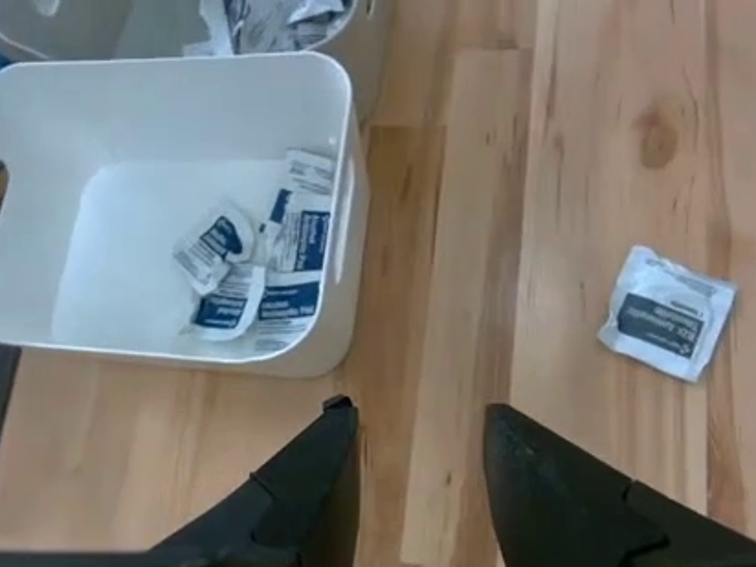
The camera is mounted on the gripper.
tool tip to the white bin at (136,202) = 30.0cm
